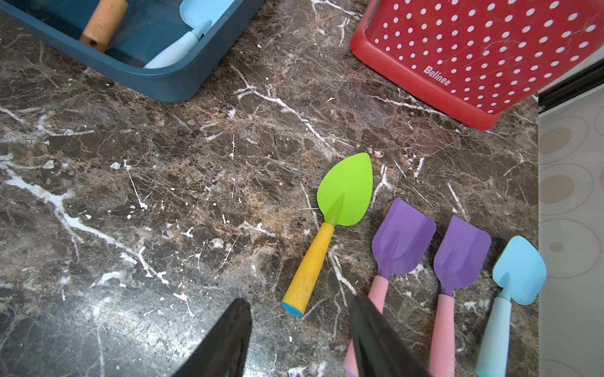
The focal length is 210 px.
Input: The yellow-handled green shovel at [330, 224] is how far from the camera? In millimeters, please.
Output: 269 mm
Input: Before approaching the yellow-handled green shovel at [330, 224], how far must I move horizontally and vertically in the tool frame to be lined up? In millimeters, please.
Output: Right 36 mm and down 72 mm
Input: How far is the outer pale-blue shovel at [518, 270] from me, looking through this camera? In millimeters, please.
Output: 306 mm
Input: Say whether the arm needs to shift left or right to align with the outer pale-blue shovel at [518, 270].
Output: Right
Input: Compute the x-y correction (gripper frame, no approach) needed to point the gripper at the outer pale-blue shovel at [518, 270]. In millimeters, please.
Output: Right 313 mm and down 150 mm
